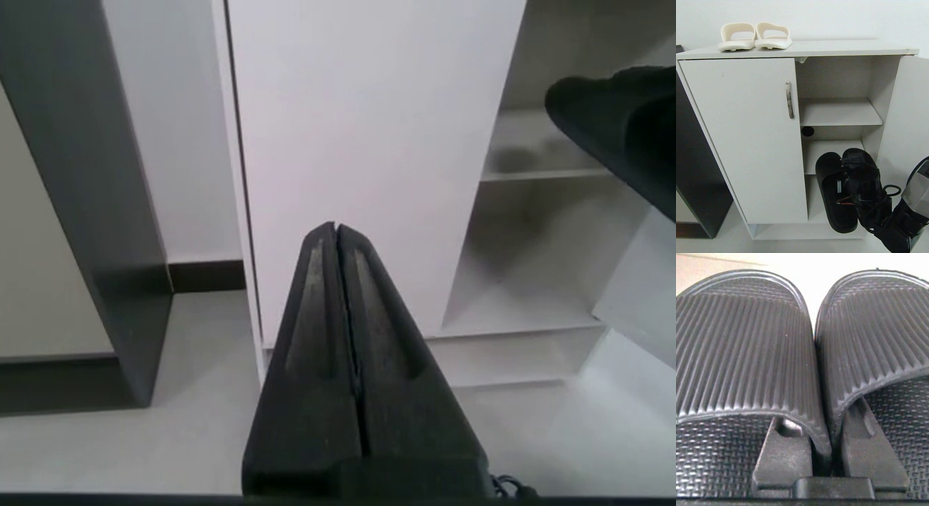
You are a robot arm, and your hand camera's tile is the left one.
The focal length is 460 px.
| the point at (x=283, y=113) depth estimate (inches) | 12 |
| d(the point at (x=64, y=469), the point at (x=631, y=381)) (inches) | 26 |
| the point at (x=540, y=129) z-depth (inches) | 20 |
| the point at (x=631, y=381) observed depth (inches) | 23 |
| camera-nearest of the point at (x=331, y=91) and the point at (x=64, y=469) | point at (x=331, y=91) |
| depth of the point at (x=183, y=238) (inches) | 25 |
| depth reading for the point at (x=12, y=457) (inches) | 18 |
